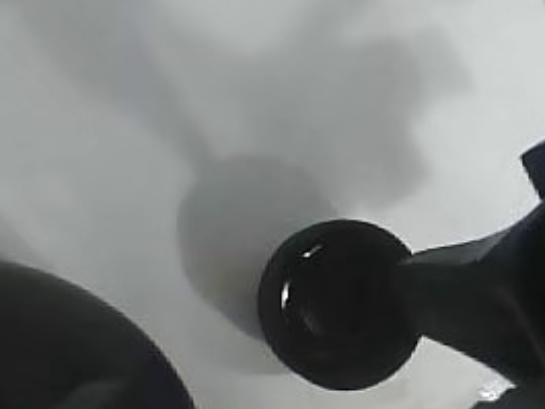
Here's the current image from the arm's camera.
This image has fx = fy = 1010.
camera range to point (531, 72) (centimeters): 35.3
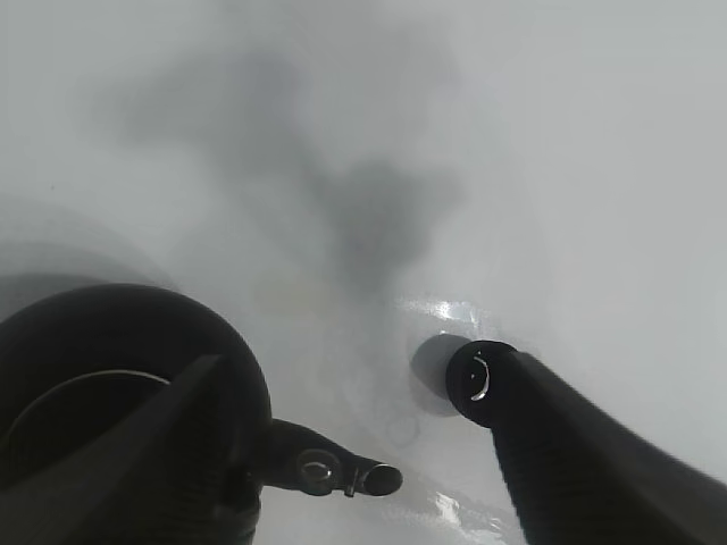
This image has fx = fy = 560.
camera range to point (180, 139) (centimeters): 30.2
